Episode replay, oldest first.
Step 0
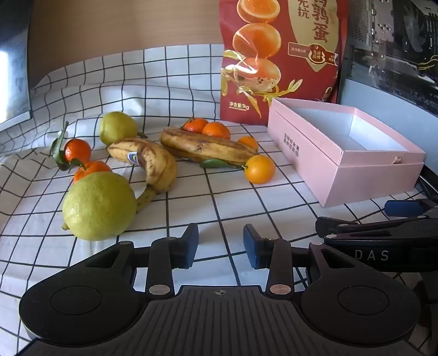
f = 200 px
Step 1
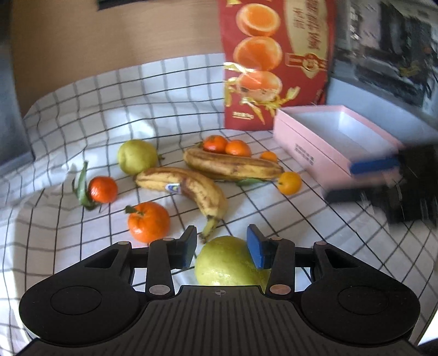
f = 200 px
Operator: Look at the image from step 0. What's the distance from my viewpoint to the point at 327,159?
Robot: Approximately 0.182 meters.
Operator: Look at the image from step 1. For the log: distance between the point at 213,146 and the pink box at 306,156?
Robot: The distance is about 0.151 meters.
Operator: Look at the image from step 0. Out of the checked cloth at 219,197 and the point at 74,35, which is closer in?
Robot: The checked cloth at 219,197.
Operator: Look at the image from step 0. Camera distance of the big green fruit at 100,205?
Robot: 0.130 meters or so.
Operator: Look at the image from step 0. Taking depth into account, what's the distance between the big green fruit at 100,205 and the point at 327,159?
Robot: About 0.204 meters, straight-line.
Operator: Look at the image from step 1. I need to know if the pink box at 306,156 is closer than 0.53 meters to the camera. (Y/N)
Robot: Y
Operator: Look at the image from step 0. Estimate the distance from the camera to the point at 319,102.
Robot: 0.321 meters, roughly.
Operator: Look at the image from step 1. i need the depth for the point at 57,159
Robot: About 0.298 meters.
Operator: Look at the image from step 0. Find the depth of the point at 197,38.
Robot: Maybe 0.354 meters.
